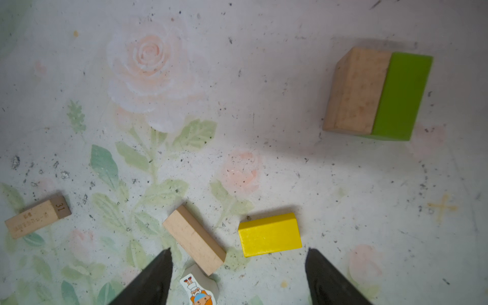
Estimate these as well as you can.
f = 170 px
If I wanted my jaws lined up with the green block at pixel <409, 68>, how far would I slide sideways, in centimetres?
Right by 13.1cm.
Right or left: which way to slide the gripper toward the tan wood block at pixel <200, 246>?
Left.
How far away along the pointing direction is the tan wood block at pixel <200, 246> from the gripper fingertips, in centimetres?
6.5cm.
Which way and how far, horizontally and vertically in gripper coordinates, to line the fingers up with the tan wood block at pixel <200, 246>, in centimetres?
Left by 3.9cm, then down by 7.1cm.
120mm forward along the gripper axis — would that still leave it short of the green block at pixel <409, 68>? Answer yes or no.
No.
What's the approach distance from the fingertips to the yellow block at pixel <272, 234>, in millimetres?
61mm.
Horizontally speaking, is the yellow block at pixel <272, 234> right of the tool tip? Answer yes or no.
Yes.
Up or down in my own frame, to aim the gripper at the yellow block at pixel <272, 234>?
Down.
